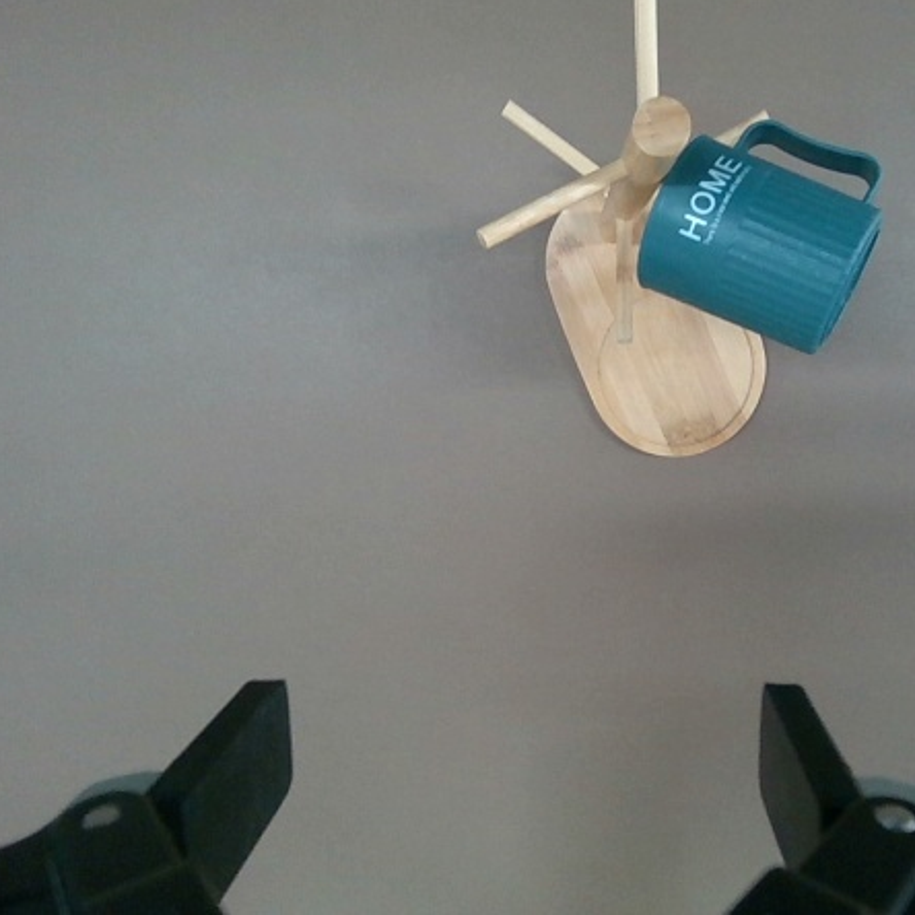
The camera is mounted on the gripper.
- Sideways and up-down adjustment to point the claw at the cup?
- 9.0 centimetres to the right and 13.1 centimetres up to line up with the cup.
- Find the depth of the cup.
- I'd estimate 36.8 centimetres.
